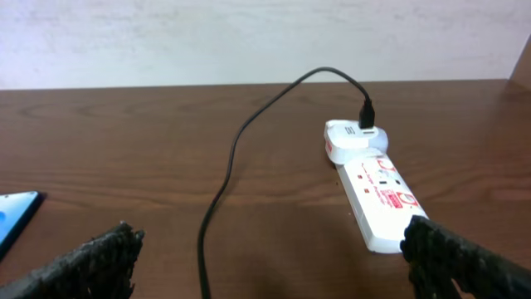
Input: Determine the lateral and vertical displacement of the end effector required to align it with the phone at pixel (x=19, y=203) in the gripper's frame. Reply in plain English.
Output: The alignment correction needed for the phone at pixel (x=19, y=203) in the gripper frame is 0.275 meters left and 0.110 meters down.
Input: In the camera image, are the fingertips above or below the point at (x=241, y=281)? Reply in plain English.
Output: The fingertips appear above the point at (x=241, y=281) in the camera image.
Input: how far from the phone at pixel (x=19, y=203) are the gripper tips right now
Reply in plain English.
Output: Estimated at 0.343 meters.
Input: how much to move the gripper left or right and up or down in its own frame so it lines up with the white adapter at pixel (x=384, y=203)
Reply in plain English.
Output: The gripper should go 0.122 meters right and 0.091 meters down.
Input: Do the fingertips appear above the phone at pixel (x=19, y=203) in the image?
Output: No.
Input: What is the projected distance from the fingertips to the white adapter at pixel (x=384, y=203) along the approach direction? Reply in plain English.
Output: Around 0.152 meters forward.
